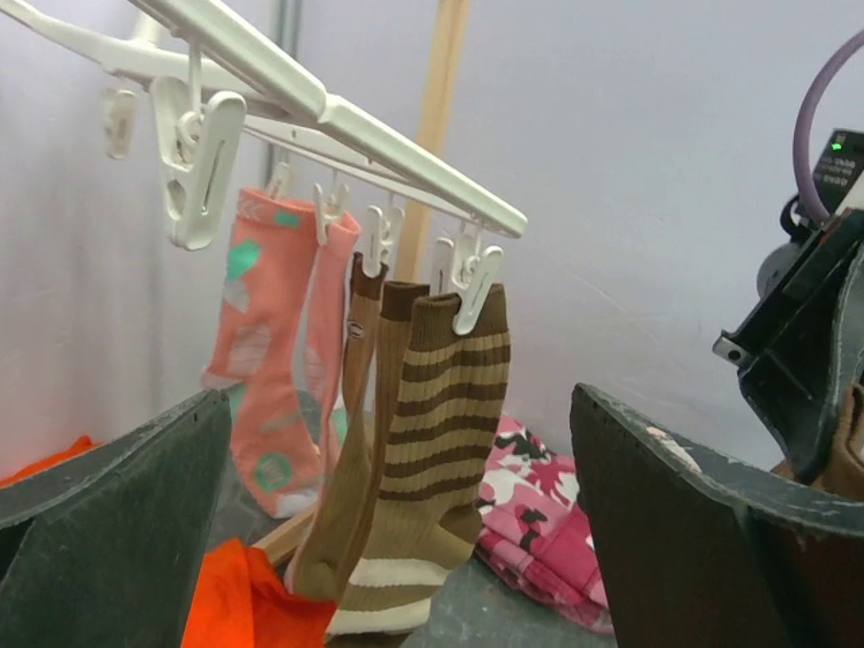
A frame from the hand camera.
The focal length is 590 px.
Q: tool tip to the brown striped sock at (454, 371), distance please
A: My estimate: 19.9 cm.
